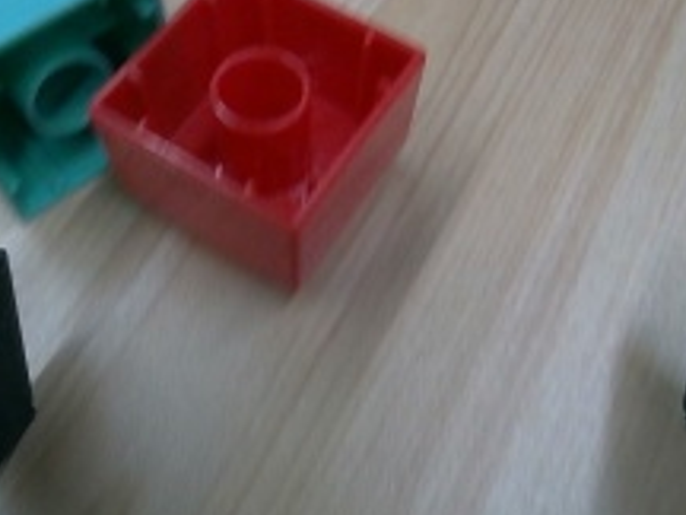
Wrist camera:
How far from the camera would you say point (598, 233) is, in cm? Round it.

Its depth is about 11 centimeters.

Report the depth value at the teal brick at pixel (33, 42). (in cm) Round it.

Its depth is about 9 centimeters.

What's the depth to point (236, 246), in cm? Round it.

10 centimeters from the camera.

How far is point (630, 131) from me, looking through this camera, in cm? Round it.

The depth is 12 centimeters.

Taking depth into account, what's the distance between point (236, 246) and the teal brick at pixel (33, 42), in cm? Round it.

Roughly 4 centimeters.

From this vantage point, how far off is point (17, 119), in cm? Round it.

Somewhere near 10 centimeters.

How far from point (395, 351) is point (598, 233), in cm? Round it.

~4 centimeters

